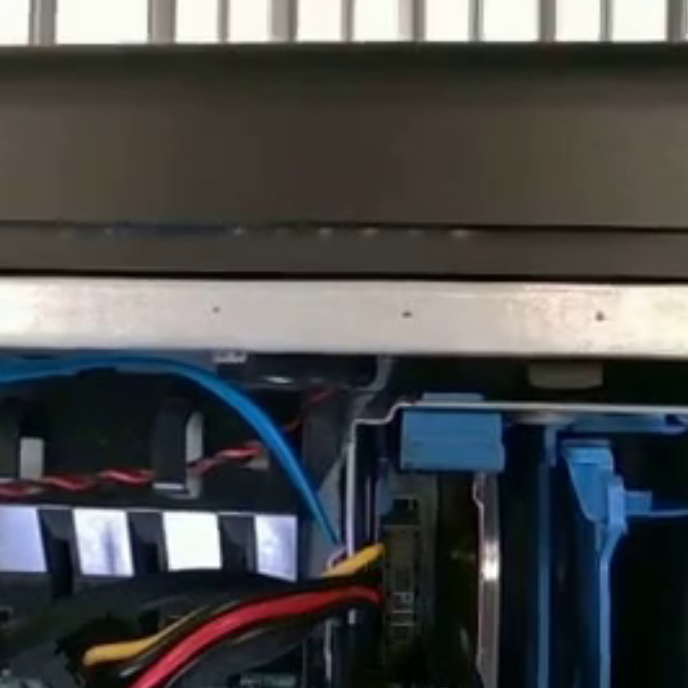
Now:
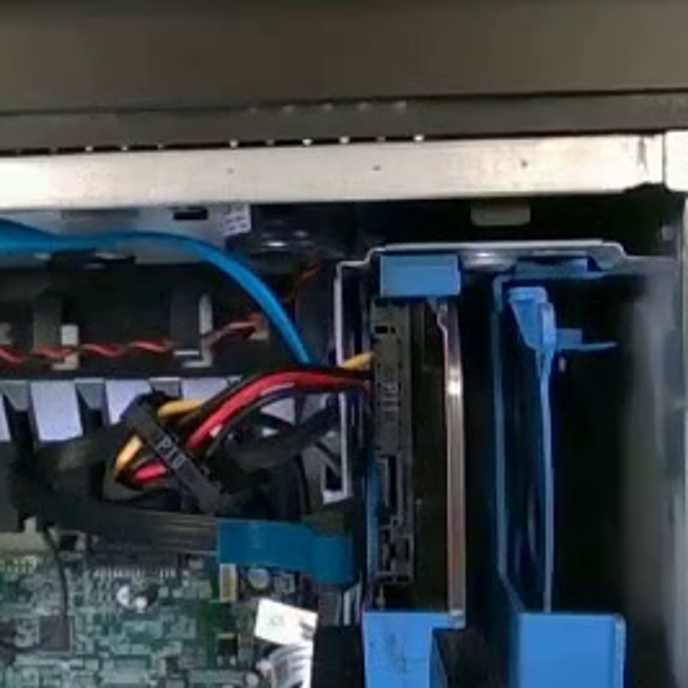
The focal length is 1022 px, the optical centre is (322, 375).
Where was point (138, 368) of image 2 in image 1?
[111, 498]
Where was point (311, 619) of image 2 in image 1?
out of view
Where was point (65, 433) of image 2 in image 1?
[27, 564]
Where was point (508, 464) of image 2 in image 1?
[553, 643]
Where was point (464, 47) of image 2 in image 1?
[529, 163]
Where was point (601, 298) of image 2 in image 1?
[678, 452]
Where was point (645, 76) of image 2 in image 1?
out of view
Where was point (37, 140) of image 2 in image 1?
out of view
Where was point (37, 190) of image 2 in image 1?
out of view
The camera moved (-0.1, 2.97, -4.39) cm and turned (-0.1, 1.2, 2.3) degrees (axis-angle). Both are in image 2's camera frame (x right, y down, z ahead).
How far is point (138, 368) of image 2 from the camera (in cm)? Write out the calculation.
Same point in image 1: (111, 498)
Lens distortion: small
With the camera's turn undone = (111, 498) rotated by (0.1, -1.2, -2.3) degrees = (94, 506)
Parallax in y = 506 - 368 = 138 px
Pixels from centre = 506 - 375 = 131 px
Depth = (focal length × move down - pixels from centre × move ahead) / parallax = (1022 × 2.97 - 131 × (-4.39)) / 138 = (3035.34 - (-575.09)) / 138 = 3610.43 / 138 = 26.2 cm
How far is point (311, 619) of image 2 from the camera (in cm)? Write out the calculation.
Same point in image 1: out of view, so can't triangulate
Depth by eye ≈ 28.6 cm
